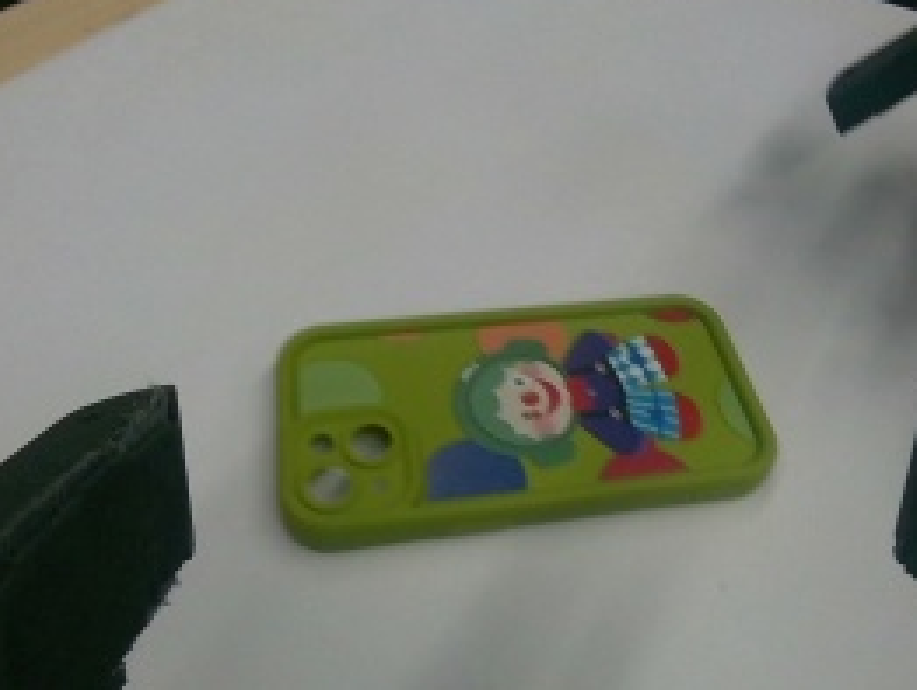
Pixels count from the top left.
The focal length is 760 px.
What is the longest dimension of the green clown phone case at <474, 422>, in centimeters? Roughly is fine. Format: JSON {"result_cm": 15}
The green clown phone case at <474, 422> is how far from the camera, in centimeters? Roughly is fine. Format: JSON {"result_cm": 23}
